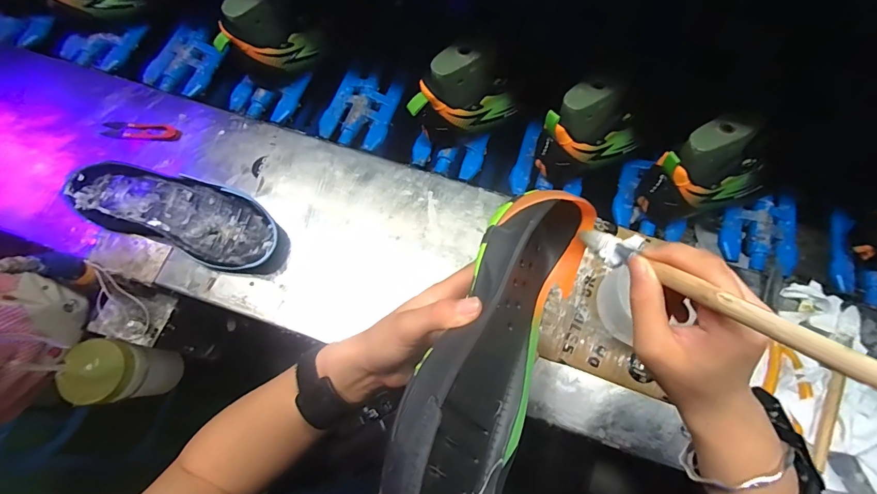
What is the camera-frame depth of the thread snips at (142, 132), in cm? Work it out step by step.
Edge pixels: (103, 130), (182, 134)
Physical size parallel to the image plane: about 10.1 cm
Apparent size = sqrt((182 - 103)^2 + (134 - 130)^2) = 79 px
Focal length: about 410 px
Depth = focal length * physical size / apparent size = 410 * 10.1 / 79 = 52.4 cm
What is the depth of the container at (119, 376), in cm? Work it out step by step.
Edge pixels: (55, 376), (184, 362)
Physical size parallel to the image plane: about 16.7 cm
Apparent size = sqrt((184 - 55)^2 + (376 - 362)^2) = 130 px
Depth = focal length * physical size / apparent size = 410 * 16.7 / 130 = 52.7 cm
